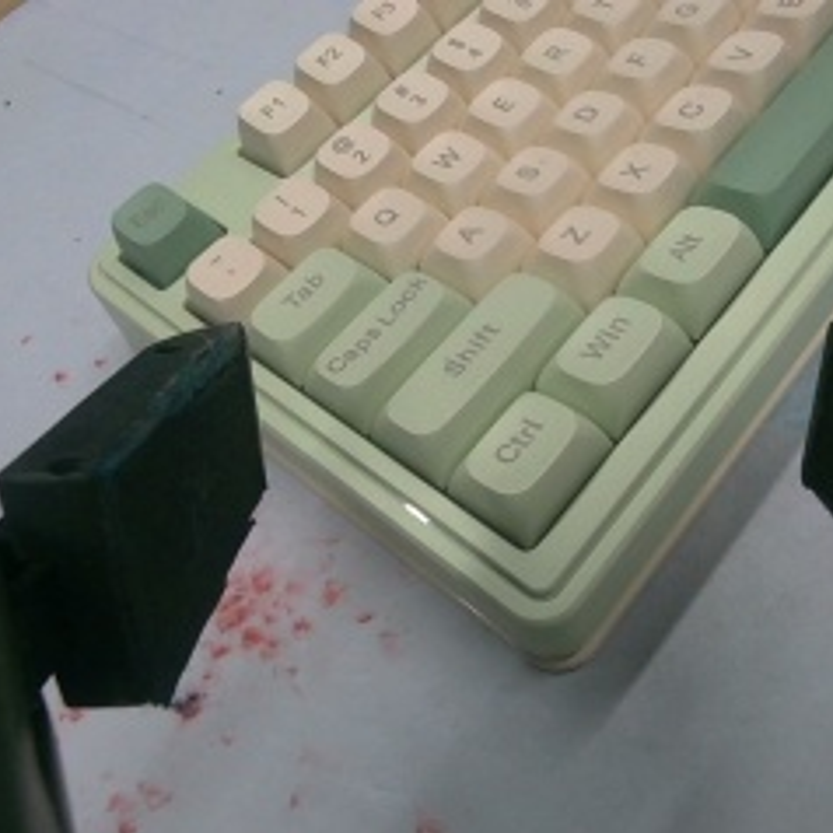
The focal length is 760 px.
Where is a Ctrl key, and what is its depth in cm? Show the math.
Pixel: (530, 460)
Opposite edges: (486, 515), (572, 413)
Size in the image = √((572 − 486)² + (515 − 413)²) = 133 px
Physical size ≈ 2.1 cm
Depth = focal length × physical size / size in the image = 760 × 2.1 / 133 = 12.0 cm
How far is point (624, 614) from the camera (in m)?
0.129
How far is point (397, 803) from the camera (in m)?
0.124
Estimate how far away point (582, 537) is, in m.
0.117
